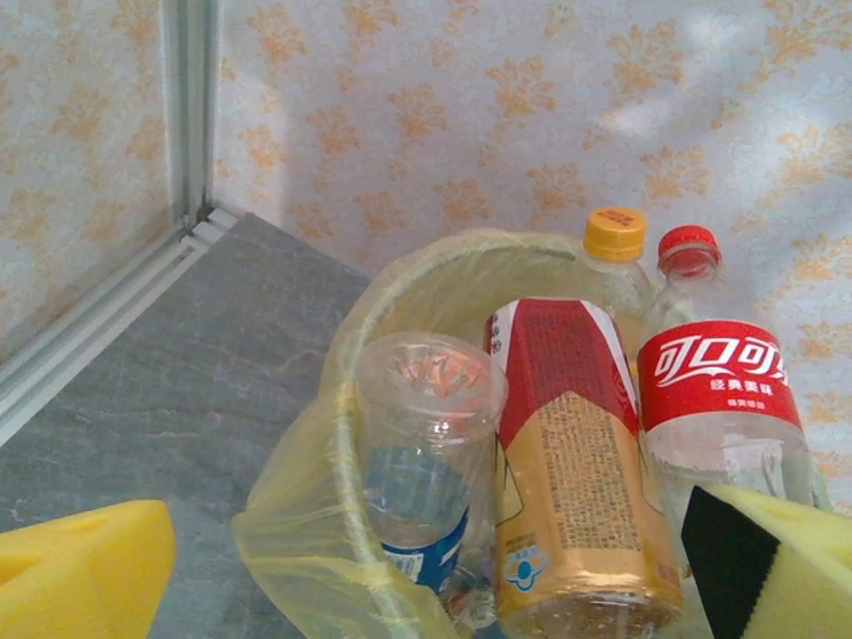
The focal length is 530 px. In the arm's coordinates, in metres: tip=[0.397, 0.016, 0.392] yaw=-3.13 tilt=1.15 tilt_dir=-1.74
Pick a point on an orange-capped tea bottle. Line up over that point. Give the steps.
Orange-capped tea bottle: at (573, 454)
Where the gripper would land: (293, 624)
Offset right in the picture ≈ 0.085 m
Offset up in the picture ≈ 0.052 m
Picture right, in the arm's axes = (cos(yaw), sin(yaw)) = (cos(-3.13), sin(-3.13)) = (-1.000, -0.012)
Picture up, in the arm's axes = (-sin(yaw), cos(yaw)) = (0.012, -1.000)
Move = offset right × picture right + offset up × picture up = 0.085 × (-1.000, -0.012) + 0.052 × (0.012, -1.000) = (-0.084, -0.053) m
Target = tip + move = (0.397, 0.016) + (-0.084, -0.053) = (0.313, -0.037) m
Distance to move = √((-0.084)² + (-0.053)²) = 0.099 m
Lined up to begin with (within 0.02 m)? 0.099 ≥ 0.02, so no
